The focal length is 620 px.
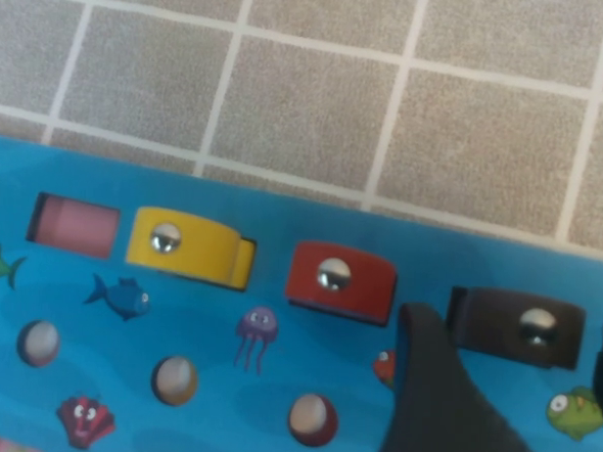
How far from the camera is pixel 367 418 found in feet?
0.49

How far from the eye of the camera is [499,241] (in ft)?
0.50

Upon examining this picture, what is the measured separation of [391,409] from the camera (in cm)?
14.8

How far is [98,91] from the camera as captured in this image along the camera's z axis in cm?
18.0

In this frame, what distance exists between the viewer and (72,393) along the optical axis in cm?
15.9

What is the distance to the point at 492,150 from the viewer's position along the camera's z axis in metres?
0.16

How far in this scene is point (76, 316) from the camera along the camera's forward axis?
16.3 centimetres

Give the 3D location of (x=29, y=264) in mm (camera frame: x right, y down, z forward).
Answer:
(-74, 10, 167)

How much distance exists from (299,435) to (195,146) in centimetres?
8.2

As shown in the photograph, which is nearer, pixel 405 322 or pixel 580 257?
pixel 405 322

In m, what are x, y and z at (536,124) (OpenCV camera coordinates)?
(0.060, -0.026, 0.161)

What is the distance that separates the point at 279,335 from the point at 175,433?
0.04 m

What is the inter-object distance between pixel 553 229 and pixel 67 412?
131mm

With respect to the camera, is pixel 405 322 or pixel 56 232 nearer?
pixel 405 322

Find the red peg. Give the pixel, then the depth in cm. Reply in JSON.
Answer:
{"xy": [339, 279], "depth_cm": 12.7}

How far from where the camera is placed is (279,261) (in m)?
0.16

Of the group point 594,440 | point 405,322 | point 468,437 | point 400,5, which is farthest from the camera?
point 400,5

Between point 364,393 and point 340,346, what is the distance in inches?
0.48
